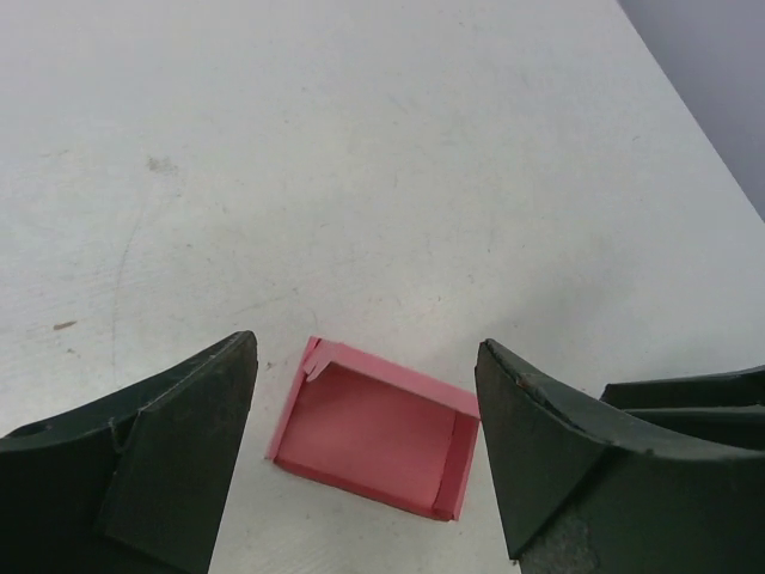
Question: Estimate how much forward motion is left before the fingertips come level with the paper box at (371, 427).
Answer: ~5.3cm

